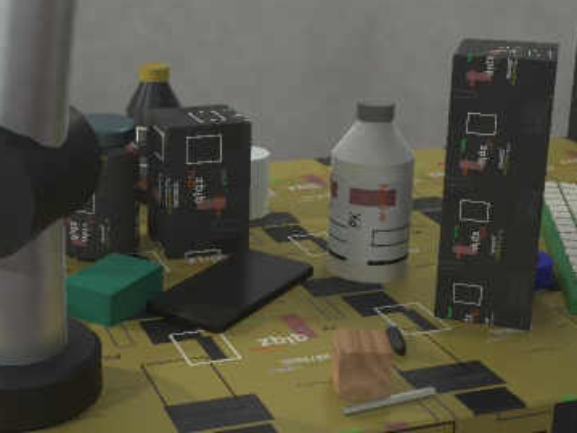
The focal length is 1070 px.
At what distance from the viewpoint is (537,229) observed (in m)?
0.787

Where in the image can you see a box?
(198, 181)

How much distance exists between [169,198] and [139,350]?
18.0 cm

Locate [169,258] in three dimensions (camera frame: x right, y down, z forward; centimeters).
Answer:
(-10.1, 3.6, 91.1)

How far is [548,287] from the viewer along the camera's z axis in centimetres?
89.4

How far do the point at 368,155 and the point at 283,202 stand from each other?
0.230 m

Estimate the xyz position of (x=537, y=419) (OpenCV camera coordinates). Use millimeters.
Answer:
(155, 127, 715)

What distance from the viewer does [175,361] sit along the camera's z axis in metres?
0.736

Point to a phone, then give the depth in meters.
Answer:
[229,290], 0.835 meters

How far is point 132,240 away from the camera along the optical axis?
908 mm

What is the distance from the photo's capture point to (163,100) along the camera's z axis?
1.021 meters

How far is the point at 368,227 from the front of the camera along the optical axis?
869 mm

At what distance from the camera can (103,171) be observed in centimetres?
86.9

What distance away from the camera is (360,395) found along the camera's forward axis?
699 mm

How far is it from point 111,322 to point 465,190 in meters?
0.272
